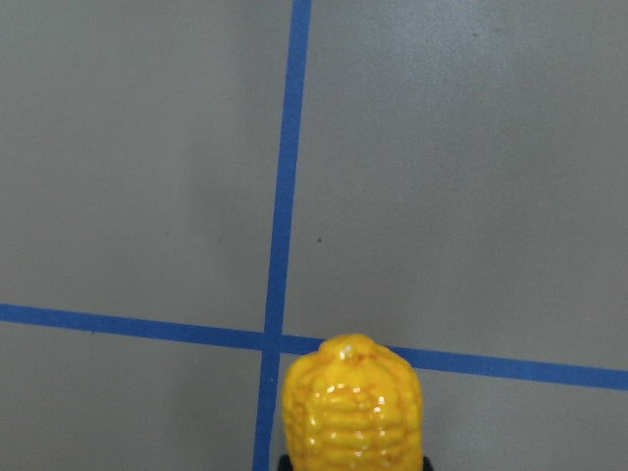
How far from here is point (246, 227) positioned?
9.60 inches

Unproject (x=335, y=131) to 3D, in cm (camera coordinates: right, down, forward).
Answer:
(1.1, -5.4, 23.8)

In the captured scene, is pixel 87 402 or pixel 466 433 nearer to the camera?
pixel 466 433

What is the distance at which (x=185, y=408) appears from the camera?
250mm

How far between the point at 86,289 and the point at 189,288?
0.060 meters

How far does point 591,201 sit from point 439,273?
0.082m

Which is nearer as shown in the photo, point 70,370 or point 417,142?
point 417,142

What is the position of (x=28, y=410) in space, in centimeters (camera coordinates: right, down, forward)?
(-16.5, 10.2, 26.1)

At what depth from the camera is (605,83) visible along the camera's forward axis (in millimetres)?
223

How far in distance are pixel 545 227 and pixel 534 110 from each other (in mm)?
59

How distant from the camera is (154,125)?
24.8cm

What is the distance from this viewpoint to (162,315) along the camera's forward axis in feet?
0.821

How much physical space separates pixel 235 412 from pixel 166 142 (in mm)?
152

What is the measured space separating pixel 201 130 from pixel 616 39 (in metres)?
0.215

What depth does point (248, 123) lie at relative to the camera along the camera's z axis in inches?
9.54

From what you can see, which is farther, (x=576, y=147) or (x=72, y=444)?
(x=72, y=444)

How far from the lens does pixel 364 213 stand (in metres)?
0.237

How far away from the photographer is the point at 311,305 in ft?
0.791

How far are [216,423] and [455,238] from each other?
16.3 centimetres

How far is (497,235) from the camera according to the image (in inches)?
9.06

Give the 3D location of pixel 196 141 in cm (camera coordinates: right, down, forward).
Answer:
(-6.4, -5.0, 24.6)
